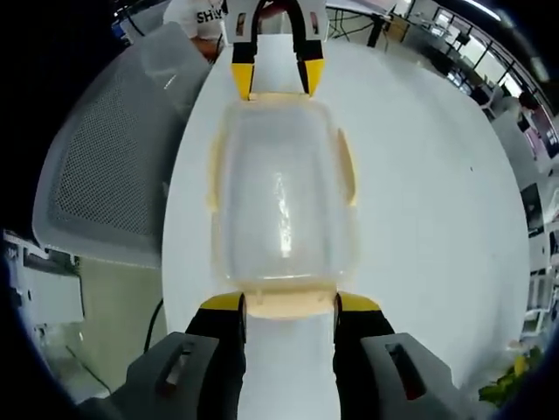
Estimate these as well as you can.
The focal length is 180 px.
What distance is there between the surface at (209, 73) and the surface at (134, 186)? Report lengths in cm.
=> 31.2
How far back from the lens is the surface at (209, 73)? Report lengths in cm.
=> 30.7
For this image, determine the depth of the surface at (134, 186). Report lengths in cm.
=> 18.4
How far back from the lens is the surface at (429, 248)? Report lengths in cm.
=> 20.4
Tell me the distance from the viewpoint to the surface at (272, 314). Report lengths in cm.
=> 11.4
